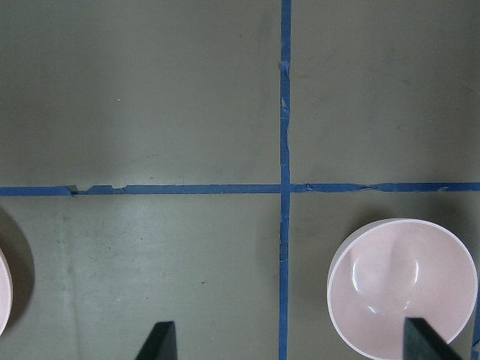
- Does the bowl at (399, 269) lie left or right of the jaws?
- right
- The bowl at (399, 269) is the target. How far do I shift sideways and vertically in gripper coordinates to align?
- right 0.148 m / down 0.054 m
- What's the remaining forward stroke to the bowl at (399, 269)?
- 0.264 m
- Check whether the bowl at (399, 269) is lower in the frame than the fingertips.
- no
